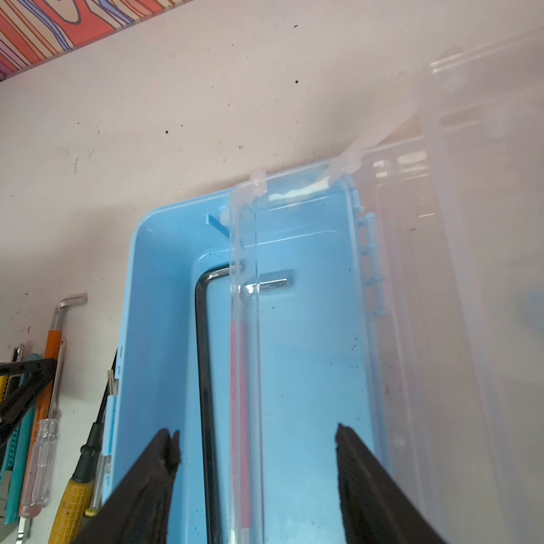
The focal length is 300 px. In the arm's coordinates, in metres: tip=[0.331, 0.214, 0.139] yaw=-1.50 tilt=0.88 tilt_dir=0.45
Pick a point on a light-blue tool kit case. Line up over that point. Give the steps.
Light-blue tool kit case: at (512, 312)
Spot straight below the gripper: (323, 411)
Offset right in the picture ≈ 0.114 m
Offset up in the picture ≈ 0.052 m
Picture right, in the arm's axes = (cos(yaw), sin(yaw)) = (cos(-1.50), sin(-1.50)) = (0.071, -0.997)
Picture up, in the arm's axes = (-sin(yaw), cos(yaw)) = (0.997, 0.071)
Move = offset right × picture right + offset up × picture up = 0.114 × (0.071, -0.997) + 0.052 × (0.997, 0.071) = (0.060, -0.110) m
New position = tip + move = (0.331, 0.214) + (0.060, -0.110) = (0.391, 0.104) m
Distance to move = √(0.060² + (-0.110)²) = 0.125 m
Lined up already (within 0.02 m)? 0.125 ≥ 0.02, so no
